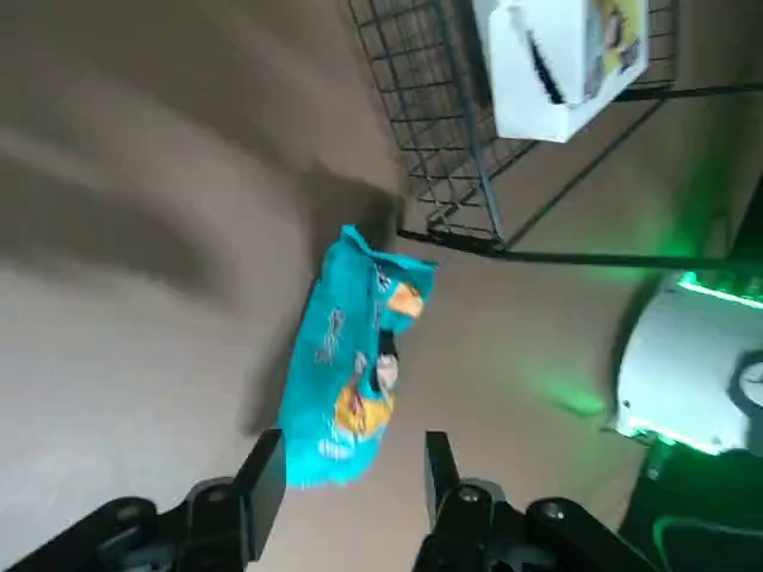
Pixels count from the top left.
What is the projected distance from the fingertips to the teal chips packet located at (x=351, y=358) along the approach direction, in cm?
about 4.3 centimeters

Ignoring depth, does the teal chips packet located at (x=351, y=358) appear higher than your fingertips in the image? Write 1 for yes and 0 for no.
1

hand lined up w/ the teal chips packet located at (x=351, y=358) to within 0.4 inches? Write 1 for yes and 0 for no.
0

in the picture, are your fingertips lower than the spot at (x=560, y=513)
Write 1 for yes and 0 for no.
0

